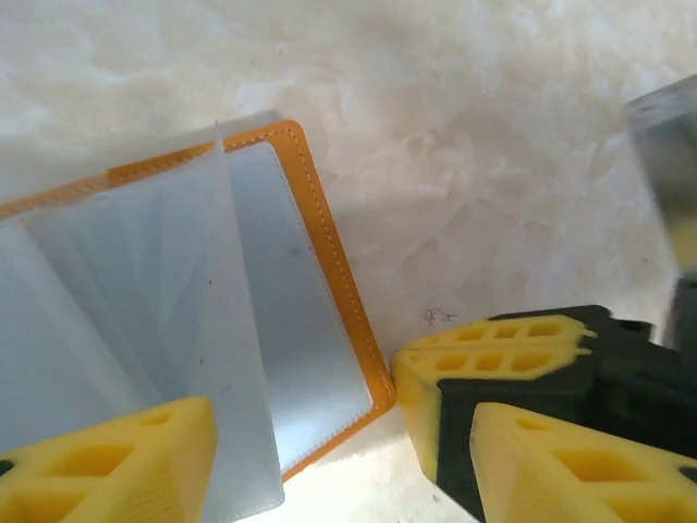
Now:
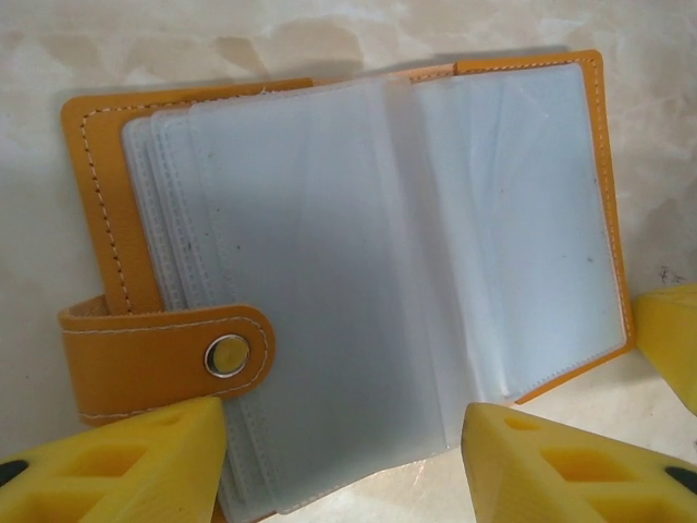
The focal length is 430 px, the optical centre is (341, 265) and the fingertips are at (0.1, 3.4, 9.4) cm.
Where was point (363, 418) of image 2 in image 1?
out of view
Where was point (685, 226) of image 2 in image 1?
[450, 262]
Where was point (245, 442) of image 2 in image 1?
out of view
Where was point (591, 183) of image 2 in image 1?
[308, 257]
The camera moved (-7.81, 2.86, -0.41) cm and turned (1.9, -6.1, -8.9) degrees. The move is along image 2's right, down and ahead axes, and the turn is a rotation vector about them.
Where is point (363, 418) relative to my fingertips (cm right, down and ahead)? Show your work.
Same point in image 1: out of view, so can't triangulate
Depth ≈ 10.2 cm
Right of the camera = (x − centre x) × depth ÷ focal length = (363 − 341) × 10.2 ÷ 430 = 0.5 cm
Down from the camera = (y − centre y) × depth ÷ focal length = (418 − 265) × 10.2 ÷ 430 = 3.6 cm
From the fingertips = (right, down, depth) − fingertips = (0.5, 3.6, 10.2) − (0.1, 3.4, 9.4) = (0.4, 0.2, 0.8) cm
Between the fingers? maybe
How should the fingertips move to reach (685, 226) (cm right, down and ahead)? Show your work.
Same point in image 1: (450, 262)
Lens distortion: small
Without the rotation = (450, 262) rotated by (-1.9, 6.1, 8.9) degrees = (498, 297)
Shift in x = 498 − 685 = -187 px
Pixels from centre = 498 − 341 = 157 px
Depth = (focal length × move right − pixels from centre × move ahead) ÷ shift = (430 × (-7.81) − 157 × (-0.41)) ÷ (-187) = (-3358.3 − (-64.37)) ÷ (-187) = -3293.93 ÷ (-187) = 17.6 cm
Right of the camera ≈ 14.3 cm
Down from the camera ≈ -1.6 cm
From the fingertips = (right, down, depth) − fingertips = (14.3, -1.6, 17.6) − (0.1, 3.4, 9.4) = (14.2, -5.0, 8.2) cm
Between the fingers? no
